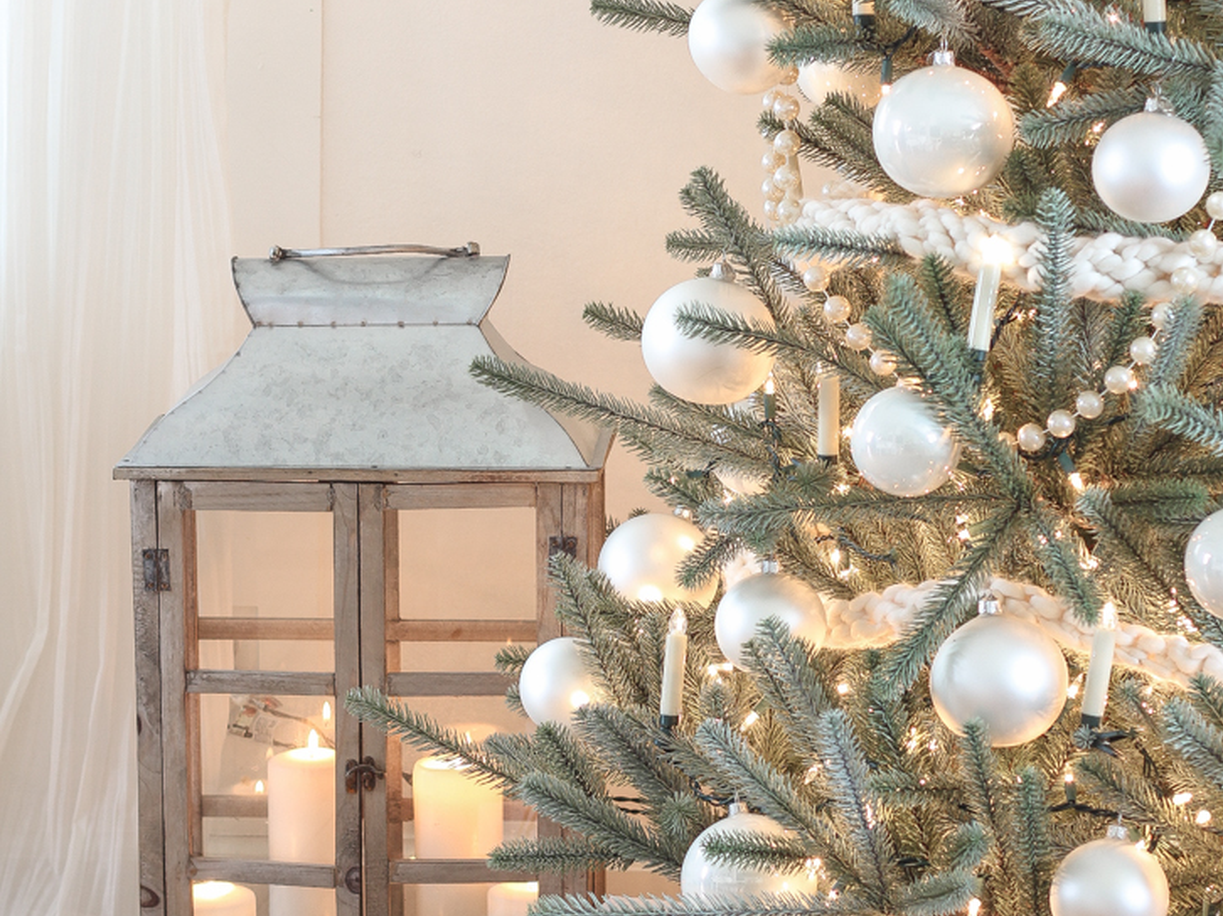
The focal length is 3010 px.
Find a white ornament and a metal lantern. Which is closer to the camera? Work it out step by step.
White ornament: at (999, 677), depth: about 181.8 cm
Metal lantern: at (327, 773), depth: about 231.2 cm
Compare the depths: 181.8 < 231.2
Closer to the camera: white ornament
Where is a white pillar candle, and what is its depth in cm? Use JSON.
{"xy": [304, 903], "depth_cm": 231.7}
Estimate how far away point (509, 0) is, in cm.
268.1
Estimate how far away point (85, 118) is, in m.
2.492
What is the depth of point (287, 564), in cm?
231.7
